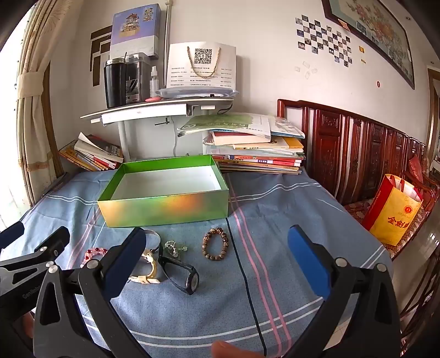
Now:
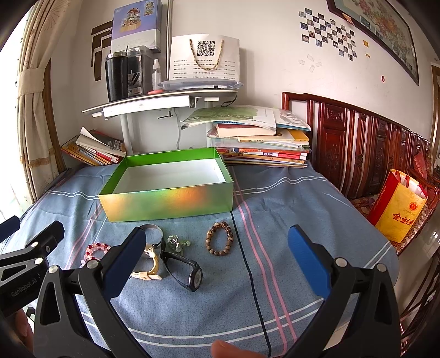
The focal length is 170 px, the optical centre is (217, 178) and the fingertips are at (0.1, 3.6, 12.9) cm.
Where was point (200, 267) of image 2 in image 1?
[197, 271]
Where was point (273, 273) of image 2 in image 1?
[267, 277]
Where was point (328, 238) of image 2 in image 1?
[322, 242]
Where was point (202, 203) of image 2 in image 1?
[198, 209]
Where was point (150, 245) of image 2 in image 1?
[148, 250]
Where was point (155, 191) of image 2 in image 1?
[153, 198]
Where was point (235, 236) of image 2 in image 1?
[230, 242]
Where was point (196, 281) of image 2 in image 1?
[193, 284]
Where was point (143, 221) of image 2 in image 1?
[141, 227]
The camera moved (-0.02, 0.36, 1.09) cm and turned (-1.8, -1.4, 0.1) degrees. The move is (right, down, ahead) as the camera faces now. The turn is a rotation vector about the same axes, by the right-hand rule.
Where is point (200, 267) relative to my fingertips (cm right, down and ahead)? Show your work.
In image 1: (197, 271)
Lens distortion: too large to triangulate
Depth by eye ≈ 23.7 cm
Right of the camera ≈ -2.6 cm
Down from the camera ≈ 13.8 cm
Offset = (right, down, depth) - fingertips = (-2.6, 13.8, 23.7) - (0.1, 3.6, 12.9) = (-2.7, 10.2, 10.8) cm
Would the fingertips close on that exact spot? no
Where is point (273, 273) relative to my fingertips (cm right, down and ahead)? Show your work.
In image 1: (267, 277)
Lens distortion: too large to triangulate
Depth by eye ≈ 21.9 cm
Right of the camera ≈ 8.6 cm
Down from the camera ≈ 14.5 cm
Offset = (right, down, depth) - fingertips = (8.6, 14.5, 21.9) - (0.1, 3.6, 12.9) = (8.5, 10.9, 9.0) cm
Would the fingertips close on that exact spot? no
